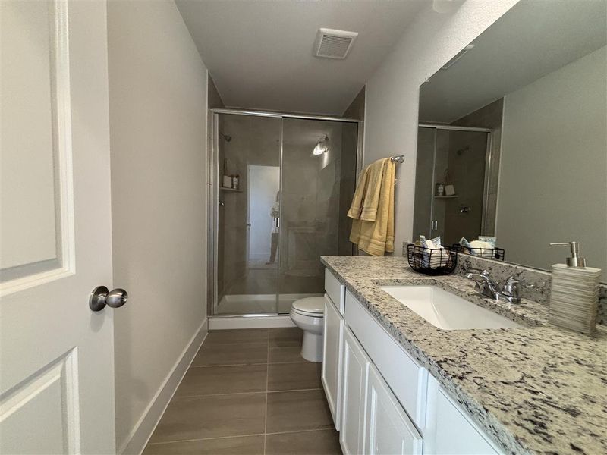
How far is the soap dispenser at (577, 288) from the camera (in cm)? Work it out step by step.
Edge pixels: (575, 241), (573, 331)
Physical size: about 21.5 cm
Size in pixels = sqrt((575 - 573)^2 + (331 - 241)^2) = 90 px
Focal length: about 250 px
Distance from the camera = focal length * physical size / size in pixels = 250 * 21.5 / 90 = 59.7 cm
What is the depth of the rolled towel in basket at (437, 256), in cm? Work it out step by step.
Edge pixels: (431, 240), (431, 268)
Physical size: about 12.6 cm
Size in pixels = 268 - 240 = 28 px
Distance from the camera = focal length * physical size / size in pixels = 250 * 12.6 / 28 = 112.5 cm
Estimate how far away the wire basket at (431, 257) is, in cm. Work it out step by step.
Edge pixels: (406, 257), (456, 263)
Physical size: about 22.8 cm
Size in pixels = sqrt((456 - 406)^2 + (263 - 257)^2) = 50 px
Distance from the camera = focal length * physical size / size in pixels = 250 * 22.8 / 50 = 114.0 cm
